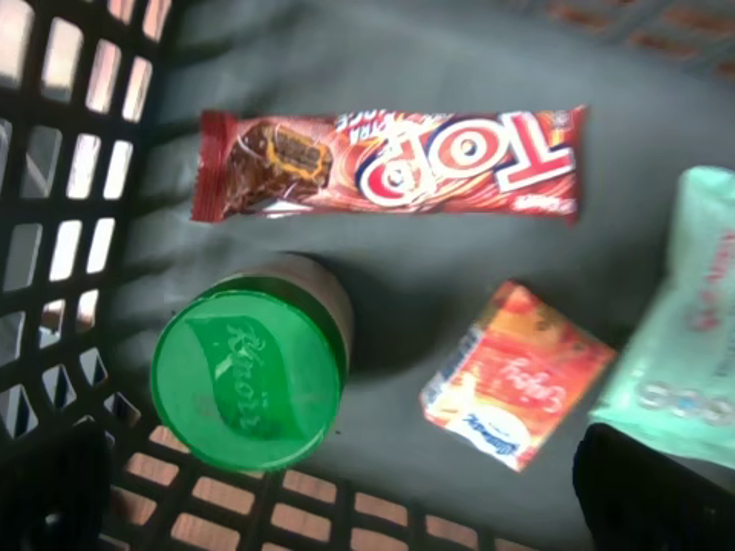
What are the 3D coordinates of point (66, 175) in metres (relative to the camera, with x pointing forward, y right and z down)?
(0.179, -0.113, -0.038)

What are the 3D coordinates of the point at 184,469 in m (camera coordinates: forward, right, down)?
(0.218, -0.082, 0.087)

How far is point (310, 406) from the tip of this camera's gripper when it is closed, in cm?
6.9

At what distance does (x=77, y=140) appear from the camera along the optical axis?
0.179 metres

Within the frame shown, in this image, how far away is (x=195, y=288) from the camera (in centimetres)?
24.5

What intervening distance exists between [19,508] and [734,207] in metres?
0.268

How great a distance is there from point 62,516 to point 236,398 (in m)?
0.082

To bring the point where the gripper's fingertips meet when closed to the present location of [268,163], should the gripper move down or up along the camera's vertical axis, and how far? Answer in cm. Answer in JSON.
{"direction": "up", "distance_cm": 8.2}

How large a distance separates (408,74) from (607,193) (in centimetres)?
10.6

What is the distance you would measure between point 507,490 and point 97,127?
0.254m

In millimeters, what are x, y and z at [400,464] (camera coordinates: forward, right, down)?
(256, 17, 97)

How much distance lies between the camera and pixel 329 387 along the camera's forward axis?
16.3cm

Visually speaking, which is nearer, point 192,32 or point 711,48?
point 711,48

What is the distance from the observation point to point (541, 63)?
0.222 meters

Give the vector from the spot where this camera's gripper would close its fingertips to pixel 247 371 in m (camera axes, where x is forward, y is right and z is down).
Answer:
(0.066, -0.033, -0.002)

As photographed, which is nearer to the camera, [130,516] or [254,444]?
[254,444]

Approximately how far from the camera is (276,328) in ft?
0.524

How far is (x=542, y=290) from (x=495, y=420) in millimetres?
66

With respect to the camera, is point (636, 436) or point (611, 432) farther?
point (636, 436)

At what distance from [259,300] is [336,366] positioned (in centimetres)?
3.3

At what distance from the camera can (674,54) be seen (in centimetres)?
20.0

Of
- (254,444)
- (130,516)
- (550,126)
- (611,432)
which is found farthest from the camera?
(550,126)

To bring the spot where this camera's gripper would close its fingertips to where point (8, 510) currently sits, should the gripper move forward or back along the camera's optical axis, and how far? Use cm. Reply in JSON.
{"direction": "back", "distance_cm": 2.8}

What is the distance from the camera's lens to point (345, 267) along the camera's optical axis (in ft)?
0.795

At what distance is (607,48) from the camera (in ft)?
0.689

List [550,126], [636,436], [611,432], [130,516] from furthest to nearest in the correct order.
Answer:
[636,436]
[550,126]
[130,516]
[611,432]

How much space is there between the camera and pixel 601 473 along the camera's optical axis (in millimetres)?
90
